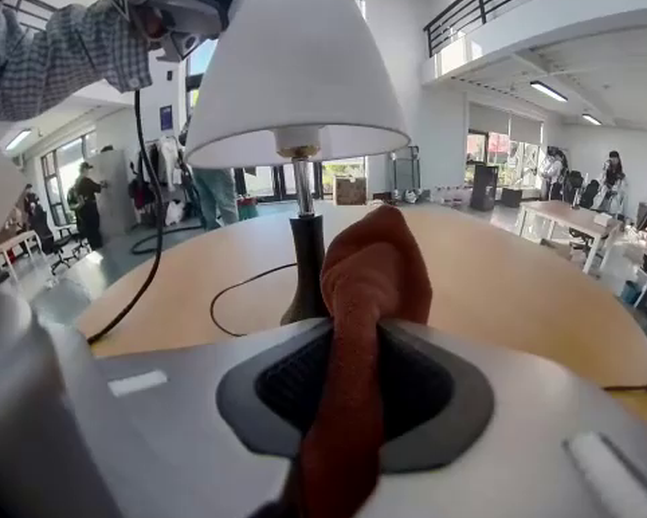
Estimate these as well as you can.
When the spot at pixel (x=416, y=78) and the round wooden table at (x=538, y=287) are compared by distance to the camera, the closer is the round wooden table at (x=538, y=287).
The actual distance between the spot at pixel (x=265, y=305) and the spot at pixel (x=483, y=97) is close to 4844 millimeters.
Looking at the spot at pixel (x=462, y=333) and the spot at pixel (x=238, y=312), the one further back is the spot at pixel (x=238, y=312).
